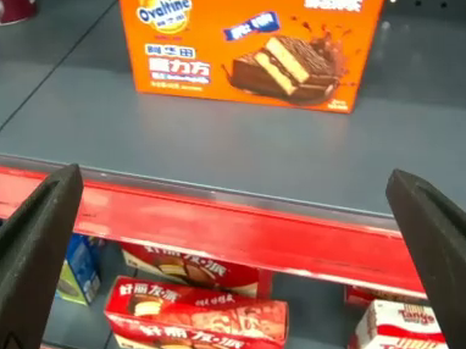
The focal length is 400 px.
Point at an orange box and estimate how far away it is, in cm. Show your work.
Position in the image: (244, 37)
Opposite edges: (128, 42), (371, 42)
Span in the image = 371 − 128 = 243 px
Real span ≈ 17.6 cm
Depth = focal length × real span ÷ span in the image = 400 × 17.6 ÷ 243 = 29.0 cm
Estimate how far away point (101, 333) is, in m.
0.625
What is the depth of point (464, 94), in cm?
33.6
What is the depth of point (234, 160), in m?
0.284
